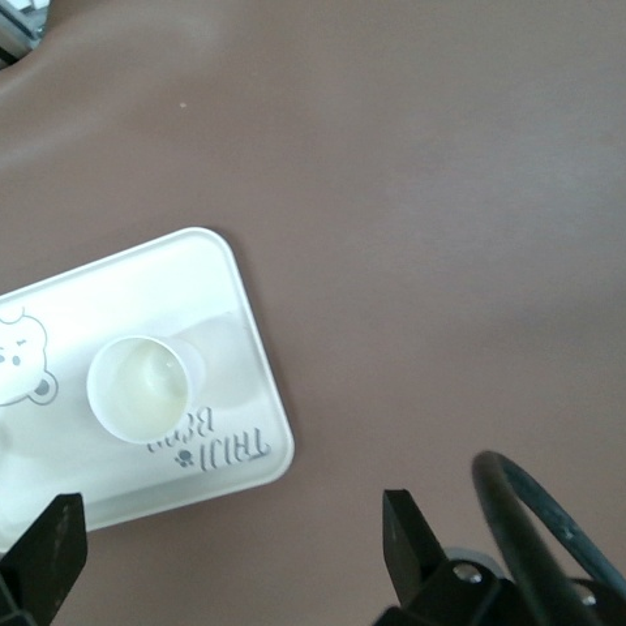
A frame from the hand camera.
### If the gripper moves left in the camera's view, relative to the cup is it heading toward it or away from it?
Toward it.

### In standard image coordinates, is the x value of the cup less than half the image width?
Yes.

